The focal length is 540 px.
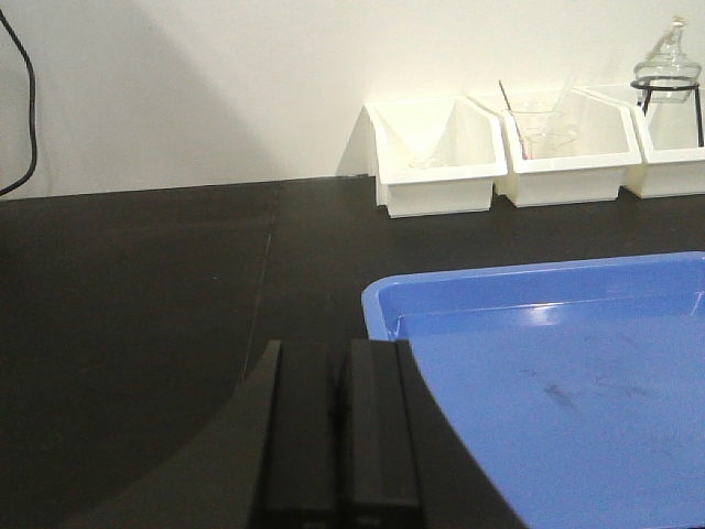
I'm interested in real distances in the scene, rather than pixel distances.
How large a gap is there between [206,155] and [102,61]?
19.6 cm

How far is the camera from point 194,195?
83.4 centimetres

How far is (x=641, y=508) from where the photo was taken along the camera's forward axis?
0.956ft

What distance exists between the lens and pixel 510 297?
0.48 meters

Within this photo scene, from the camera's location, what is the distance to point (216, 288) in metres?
0.56

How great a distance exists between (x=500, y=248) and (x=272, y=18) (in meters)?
0.47

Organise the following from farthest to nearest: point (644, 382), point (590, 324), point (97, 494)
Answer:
point (590, 324) → point (644, 382) → point (97, 494)

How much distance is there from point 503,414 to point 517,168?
0.38 m

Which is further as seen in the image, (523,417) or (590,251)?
(590,251)

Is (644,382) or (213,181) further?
(213,181)

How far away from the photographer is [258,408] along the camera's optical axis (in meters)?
0.09

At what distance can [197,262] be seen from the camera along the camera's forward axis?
2.020ft

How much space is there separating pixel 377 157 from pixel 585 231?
26.0 centimetres

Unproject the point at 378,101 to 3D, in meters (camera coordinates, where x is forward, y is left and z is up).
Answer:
(0.842, -0.059, 0.219)

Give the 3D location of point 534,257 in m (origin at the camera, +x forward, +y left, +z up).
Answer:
(0.572, -0.205, -0.015)

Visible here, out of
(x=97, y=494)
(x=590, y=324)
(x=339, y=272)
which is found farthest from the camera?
(x=339, y=272)

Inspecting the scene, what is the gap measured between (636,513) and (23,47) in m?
0.89

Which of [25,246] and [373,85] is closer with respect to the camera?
[25,246]

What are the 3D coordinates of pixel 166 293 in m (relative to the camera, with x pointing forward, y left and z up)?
(0.551, 0.176, -0.052)

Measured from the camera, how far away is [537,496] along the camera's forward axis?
302 mm

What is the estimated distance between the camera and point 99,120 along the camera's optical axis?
830 millimetres

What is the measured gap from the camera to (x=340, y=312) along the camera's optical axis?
49.9 cm

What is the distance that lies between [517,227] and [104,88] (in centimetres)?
62.3
